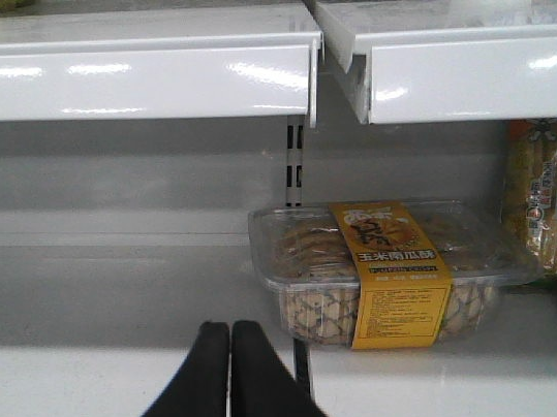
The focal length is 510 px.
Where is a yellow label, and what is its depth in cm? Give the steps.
Pixel: (384, 273)
Edges: (360, 278), (446, 266)
Size in pixels = sqrt((446 - 360)^2 + (278 - 266)^2) = 87 px
True size: about 7.1 cm
Distance from the camera = focal length * true size / size in pixels = 510 * 7.1 / 87 = 41.6 cm
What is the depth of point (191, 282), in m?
0.580
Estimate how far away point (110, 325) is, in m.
0.518
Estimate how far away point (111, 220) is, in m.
0.655
